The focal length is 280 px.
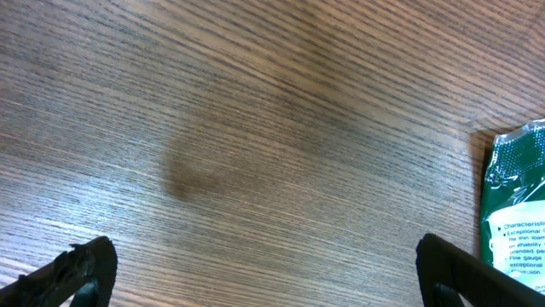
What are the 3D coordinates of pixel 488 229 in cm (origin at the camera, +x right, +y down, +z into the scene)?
(11.2, 4.0, 14.3)

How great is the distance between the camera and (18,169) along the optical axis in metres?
0.118

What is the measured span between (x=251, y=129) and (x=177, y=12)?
52mm

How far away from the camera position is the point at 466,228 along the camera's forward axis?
142 millimetres

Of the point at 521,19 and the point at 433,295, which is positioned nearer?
the point at 433,295

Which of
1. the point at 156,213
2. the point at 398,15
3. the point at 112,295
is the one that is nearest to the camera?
the point at 112,295

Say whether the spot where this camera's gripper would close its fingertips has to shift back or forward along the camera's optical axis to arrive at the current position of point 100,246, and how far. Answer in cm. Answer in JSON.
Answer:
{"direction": "back", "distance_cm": 1.8}

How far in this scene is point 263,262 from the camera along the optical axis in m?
0.141

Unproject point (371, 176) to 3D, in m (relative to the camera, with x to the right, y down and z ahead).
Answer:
(0.046, 0.011, 0.129)

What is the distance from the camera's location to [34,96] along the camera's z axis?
109 millimetres

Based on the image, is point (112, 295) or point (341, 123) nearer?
point (112, 295)

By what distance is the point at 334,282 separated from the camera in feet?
0.487

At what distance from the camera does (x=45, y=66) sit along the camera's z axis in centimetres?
10.5

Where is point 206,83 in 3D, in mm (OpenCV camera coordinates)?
(-27, -28, 111)

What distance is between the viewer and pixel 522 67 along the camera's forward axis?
0.117 metres

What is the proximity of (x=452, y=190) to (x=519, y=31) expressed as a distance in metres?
0.073

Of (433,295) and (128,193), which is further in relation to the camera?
(128,193)

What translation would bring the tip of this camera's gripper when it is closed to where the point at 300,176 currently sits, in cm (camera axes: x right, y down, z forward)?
(1.3, -2.3, 3.2)

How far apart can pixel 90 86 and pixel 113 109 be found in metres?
0.012

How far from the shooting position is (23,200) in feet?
0.402

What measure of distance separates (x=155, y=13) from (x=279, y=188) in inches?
3.42

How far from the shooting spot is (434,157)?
0.128 m

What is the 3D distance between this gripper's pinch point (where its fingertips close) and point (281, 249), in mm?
46

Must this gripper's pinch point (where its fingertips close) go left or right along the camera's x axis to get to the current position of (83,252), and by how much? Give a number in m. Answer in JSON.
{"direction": "left", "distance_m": 0.049}

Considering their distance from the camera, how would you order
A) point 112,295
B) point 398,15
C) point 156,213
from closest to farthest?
point 112,295
point 398,15
point 156,213

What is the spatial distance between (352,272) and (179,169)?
0.341 ft

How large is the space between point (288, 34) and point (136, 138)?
7.6cm
